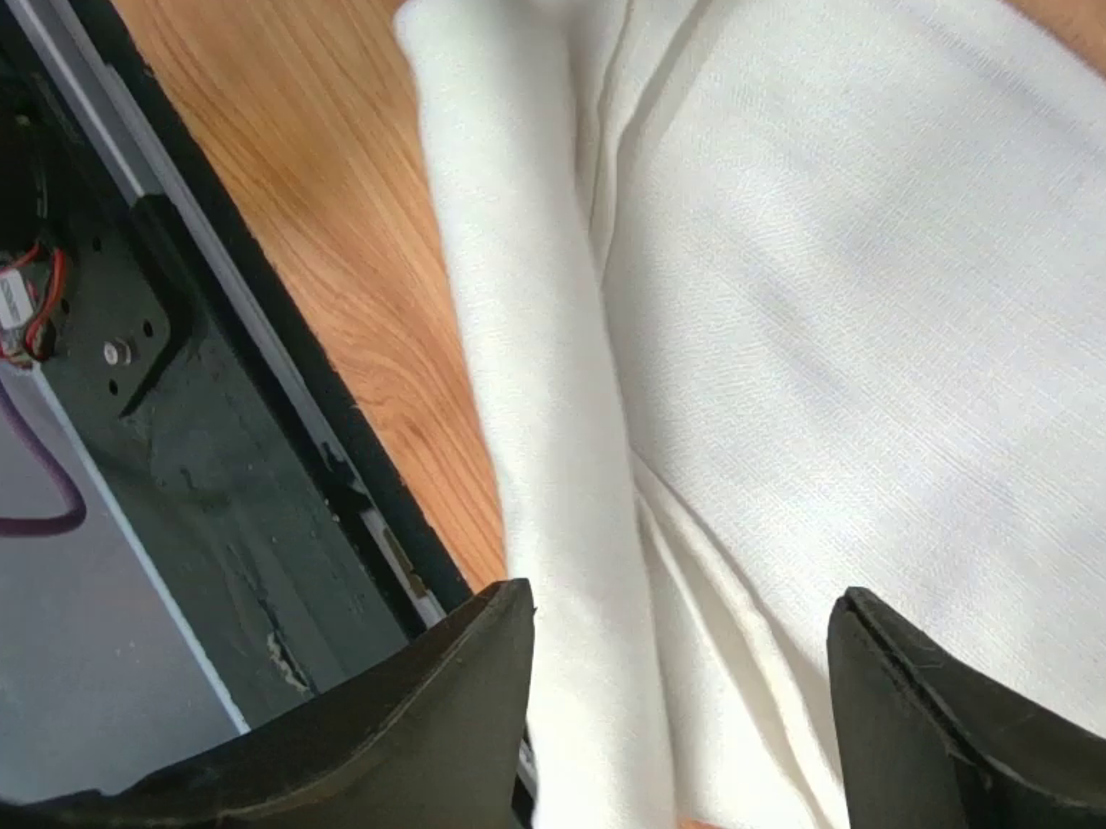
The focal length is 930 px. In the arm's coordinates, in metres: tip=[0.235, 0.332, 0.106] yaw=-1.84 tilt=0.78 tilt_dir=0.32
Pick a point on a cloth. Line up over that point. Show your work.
Cloth: pixel (911, 343)
Spot straight below the gripper: (866, 475)
Error right in the picture ≈ 0.011 m
Error up in the picture ≈ 0.033 m
Picture right, in the arm's axes = (cos(yaw), sin(yaw)) = (cos(-1.84), sin(-1.84)) = (-0.266, -0.964)
Picture up, in the arm's axes = (-sin(yaw), cos(yaw)) = (0.964, -0.266)
Move = error right × picture right + error up × picture up = 0.011 × (-0.266, -0.964) + 0.033 × (0.964, -0.266) = (0.029, -0.019) m
New position = tip + move = (0.235, 0.332) + (0.029, -0.019) = (0.264, 0.313) m
Length of the move = √(0.029² + (-0.019)²) = 0.035 m
Lined up before the move (within 0.02 m)? 0.035 ≥ 0.02, so no
